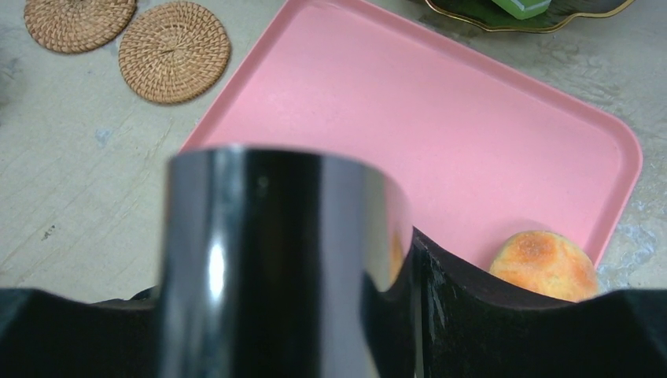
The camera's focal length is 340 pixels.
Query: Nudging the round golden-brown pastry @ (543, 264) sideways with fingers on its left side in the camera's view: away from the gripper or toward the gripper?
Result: away from the gripper
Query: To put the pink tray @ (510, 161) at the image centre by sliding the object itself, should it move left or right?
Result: left
